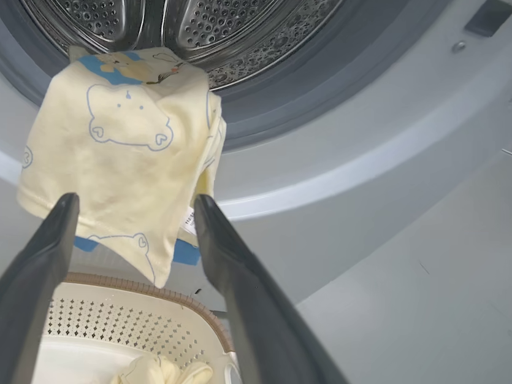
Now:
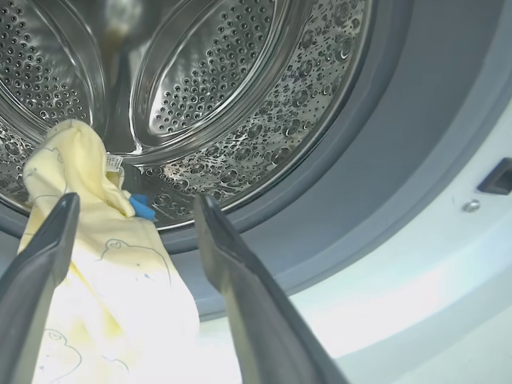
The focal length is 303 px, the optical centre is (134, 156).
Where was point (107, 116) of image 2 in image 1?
[140, 22]
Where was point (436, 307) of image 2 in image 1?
[417, 148]
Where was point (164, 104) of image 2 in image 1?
[195, 15]
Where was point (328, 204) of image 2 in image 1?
[337, 51]
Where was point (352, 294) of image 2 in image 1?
[347, 134]
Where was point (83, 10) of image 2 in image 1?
out of view
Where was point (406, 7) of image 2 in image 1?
out of view
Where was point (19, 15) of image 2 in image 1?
out of view
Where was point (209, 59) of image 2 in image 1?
out of view
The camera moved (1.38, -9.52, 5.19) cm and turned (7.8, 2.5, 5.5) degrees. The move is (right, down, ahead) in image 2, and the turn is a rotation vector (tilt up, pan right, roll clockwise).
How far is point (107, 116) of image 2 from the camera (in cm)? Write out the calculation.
Match in image 1: (140, 22)
Lens distortion: small
Without the rotation = (140, 22) rotated by (-7.8, -2.5, -5.5) degrees = (116, 69)
Disparity in y = 69 − 116 = -47 px
Pixels from centre = 69 − 156 = -87 px
Depth = (focal length × move down − pixels from centre × move ahead) ÷ disparity = (303 × (-9.52) − (-87) × 5.19) ÷ (-47) = (-2884.56 − (-451.53)) ÷ (-47) = -2433.03 ÷ (-47) = 51.8 cm
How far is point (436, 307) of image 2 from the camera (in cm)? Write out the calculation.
Match in image 1: (417, 148)
Lens distortion: too large to triangulate
Depth by eye ≈ 19.0 cm
